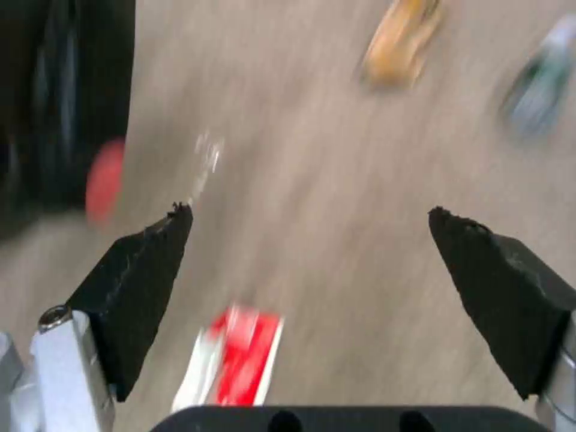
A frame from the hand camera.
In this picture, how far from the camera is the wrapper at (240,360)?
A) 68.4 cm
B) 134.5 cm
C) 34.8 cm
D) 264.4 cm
C

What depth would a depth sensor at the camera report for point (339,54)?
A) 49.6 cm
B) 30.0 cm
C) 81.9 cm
A

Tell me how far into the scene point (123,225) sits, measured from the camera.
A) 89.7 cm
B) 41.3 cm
B

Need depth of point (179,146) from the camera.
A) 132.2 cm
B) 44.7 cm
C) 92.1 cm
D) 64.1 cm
B

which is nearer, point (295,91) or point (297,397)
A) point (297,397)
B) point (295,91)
A

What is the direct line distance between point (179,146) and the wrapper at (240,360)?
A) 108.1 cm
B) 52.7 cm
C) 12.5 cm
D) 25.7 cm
D

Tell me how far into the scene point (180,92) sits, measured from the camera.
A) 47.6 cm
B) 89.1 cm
A

